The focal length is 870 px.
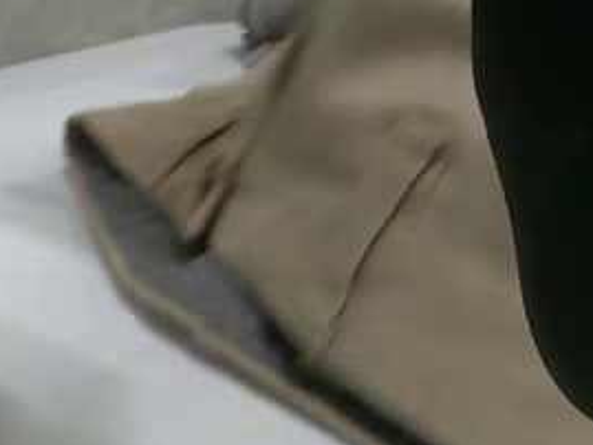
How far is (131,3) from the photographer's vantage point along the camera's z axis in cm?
89.5

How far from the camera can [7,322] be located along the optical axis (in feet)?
0.869

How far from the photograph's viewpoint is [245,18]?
0.660m

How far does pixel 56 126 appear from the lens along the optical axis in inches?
20.19

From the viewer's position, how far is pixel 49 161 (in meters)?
0.434

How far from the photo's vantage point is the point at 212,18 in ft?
3.246

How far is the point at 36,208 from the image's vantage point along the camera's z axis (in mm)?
362

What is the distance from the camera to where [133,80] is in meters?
0.641

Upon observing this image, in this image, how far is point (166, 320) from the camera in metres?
0.270
